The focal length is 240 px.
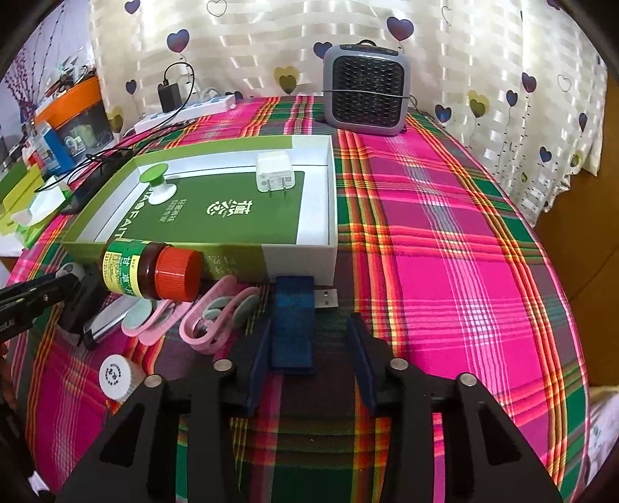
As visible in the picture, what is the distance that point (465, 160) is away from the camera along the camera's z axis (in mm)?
267

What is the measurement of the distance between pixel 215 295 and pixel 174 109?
52.2 centimetres

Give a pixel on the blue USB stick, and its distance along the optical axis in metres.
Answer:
(294, 325), 0.116 metres

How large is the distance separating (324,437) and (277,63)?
61.9cm

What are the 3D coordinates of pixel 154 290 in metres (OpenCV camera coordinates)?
(-0.074, 0.015, 0.098)

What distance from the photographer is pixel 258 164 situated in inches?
7.77

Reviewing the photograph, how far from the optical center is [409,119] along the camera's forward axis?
14.75 inches

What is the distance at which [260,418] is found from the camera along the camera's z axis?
0.095 metres

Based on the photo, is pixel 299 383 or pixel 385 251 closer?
pixel 299 383

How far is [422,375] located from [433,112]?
1.943 feet

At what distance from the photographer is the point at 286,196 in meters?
0.196

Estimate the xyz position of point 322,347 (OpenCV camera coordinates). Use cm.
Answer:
(0.7, 4.6, 11.9)

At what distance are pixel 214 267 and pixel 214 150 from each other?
15.1 centimetres

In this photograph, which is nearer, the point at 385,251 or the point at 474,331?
the point at 474,331

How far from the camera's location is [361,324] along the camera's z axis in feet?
0.341

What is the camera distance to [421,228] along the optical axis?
0.174 metres

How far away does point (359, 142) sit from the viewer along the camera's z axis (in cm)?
26.6

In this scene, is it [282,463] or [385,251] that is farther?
[385,251]
